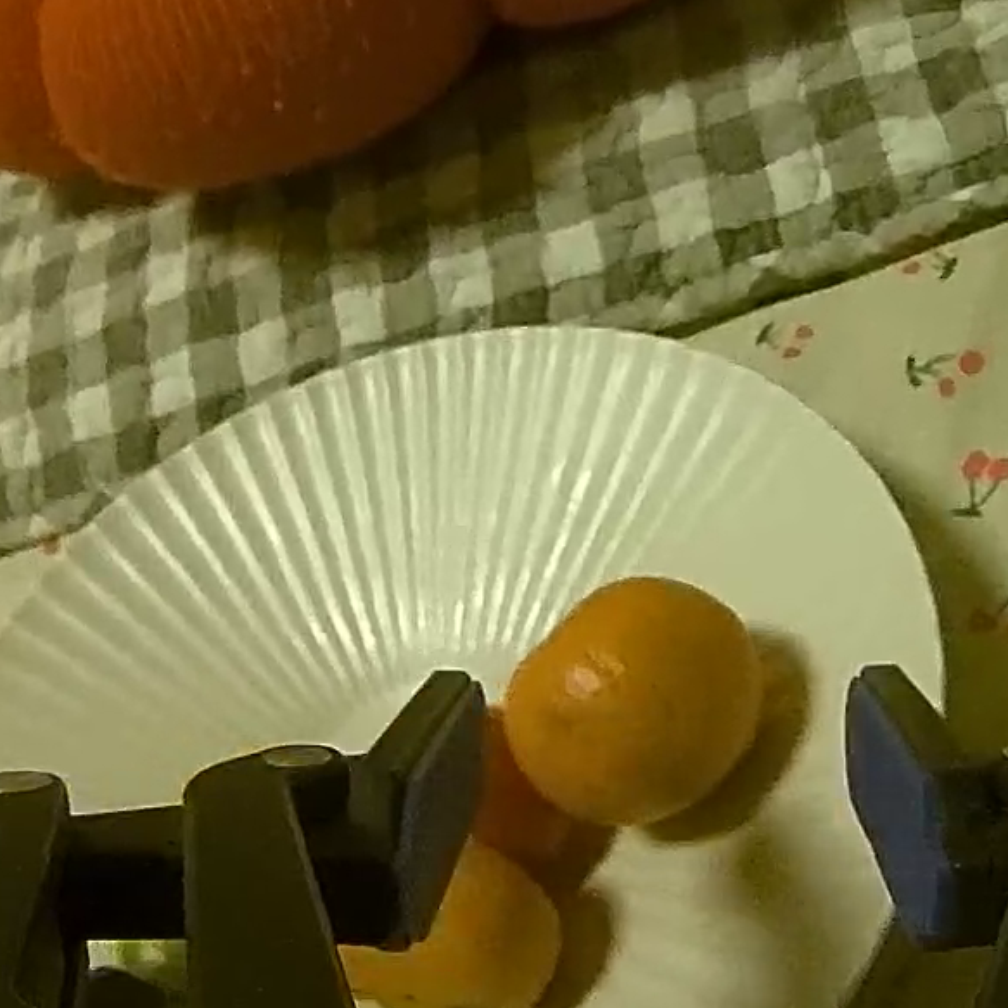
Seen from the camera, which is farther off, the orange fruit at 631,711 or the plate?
The plate.
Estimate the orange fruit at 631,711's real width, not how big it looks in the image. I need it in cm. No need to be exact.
4 centimeters.
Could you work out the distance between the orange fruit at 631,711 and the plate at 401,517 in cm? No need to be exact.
11 centimeters.
